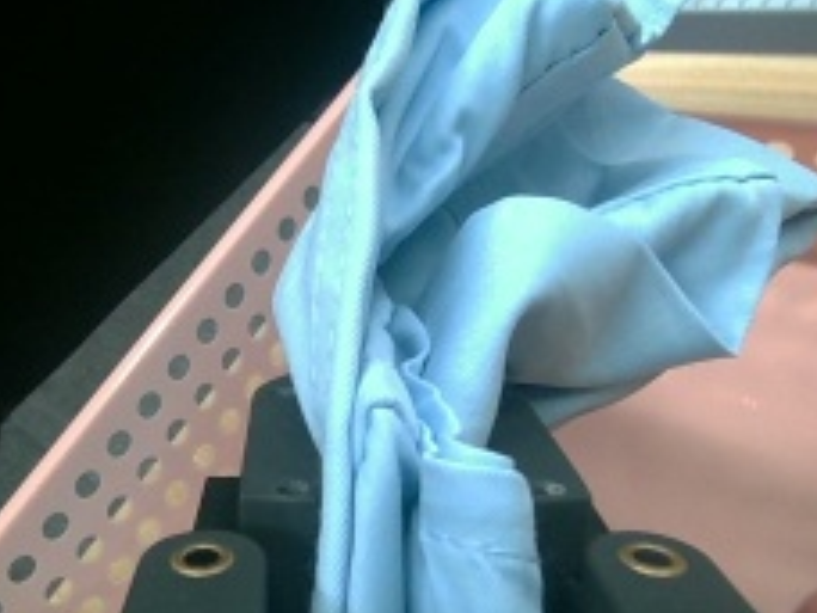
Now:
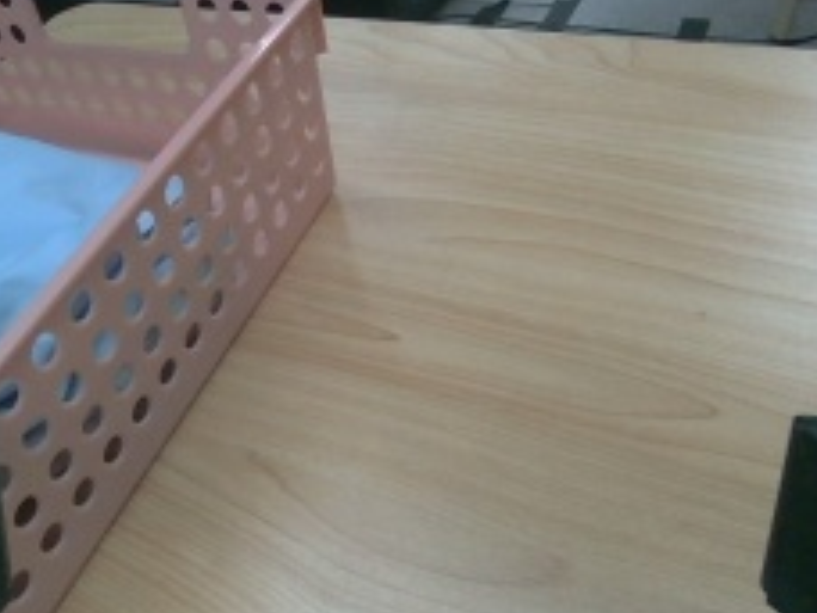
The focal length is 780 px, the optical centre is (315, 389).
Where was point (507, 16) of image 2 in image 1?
out of view
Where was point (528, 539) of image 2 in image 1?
out of view
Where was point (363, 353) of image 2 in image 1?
out of view
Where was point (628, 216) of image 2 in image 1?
out of view
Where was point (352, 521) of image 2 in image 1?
out of view
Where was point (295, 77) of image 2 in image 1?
out of view
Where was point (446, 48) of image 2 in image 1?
out of view
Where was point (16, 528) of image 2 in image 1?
out of view
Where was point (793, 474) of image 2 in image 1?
on the gripper
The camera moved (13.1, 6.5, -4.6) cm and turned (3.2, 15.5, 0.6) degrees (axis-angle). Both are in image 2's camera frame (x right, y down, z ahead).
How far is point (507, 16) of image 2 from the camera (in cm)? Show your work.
In image 1: out of view, so can't triangulate
Estimated depth ~ 154.4 cm
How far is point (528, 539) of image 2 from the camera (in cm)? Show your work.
In image 1: out of view, so can't triangulate
Estimated depth ~ 20.5 cm
